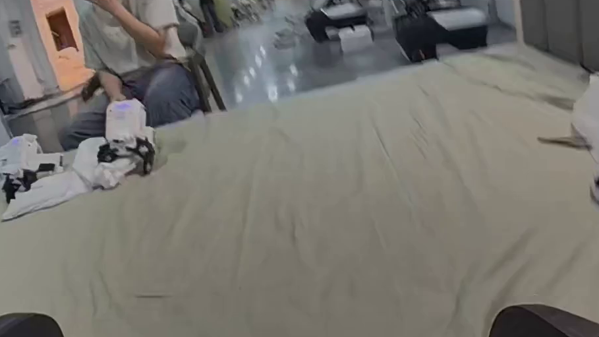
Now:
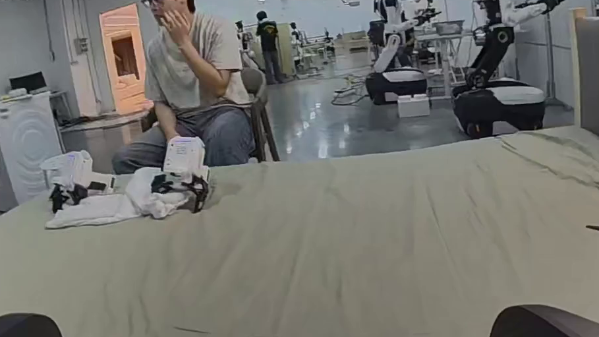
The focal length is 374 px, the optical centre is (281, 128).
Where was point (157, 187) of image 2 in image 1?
[103, 157]
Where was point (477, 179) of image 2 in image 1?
[423, 104]
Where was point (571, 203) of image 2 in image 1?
[521, 119]
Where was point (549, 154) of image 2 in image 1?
[494, 72]
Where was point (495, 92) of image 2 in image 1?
[436, 18]
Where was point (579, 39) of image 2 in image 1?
out of view
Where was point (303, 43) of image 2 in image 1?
out of view
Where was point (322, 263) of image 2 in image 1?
[273, 207]
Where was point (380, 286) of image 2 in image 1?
[334, 223]
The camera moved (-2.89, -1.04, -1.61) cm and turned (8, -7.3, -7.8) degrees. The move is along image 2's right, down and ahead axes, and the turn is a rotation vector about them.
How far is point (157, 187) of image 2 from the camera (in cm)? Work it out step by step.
Same point in image 1: (103, 157)
Lens distortion: too large to triangulate
Estimated depth ≈ 97.6 cm
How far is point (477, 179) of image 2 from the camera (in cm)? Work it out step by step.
Same point in image 1: (423, 104)
Lens distortion: too large to triangulate
Estimated depth ≈ 80.5 cm
